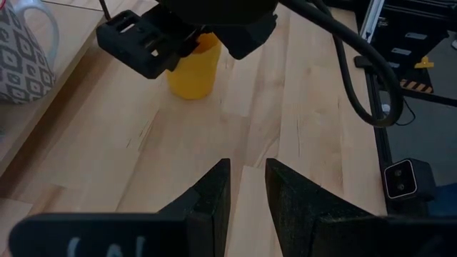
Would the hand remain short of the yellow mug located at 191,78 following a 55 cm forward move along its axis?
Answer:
No.
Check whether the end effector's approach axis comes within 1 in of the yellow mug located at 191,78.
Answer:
No.
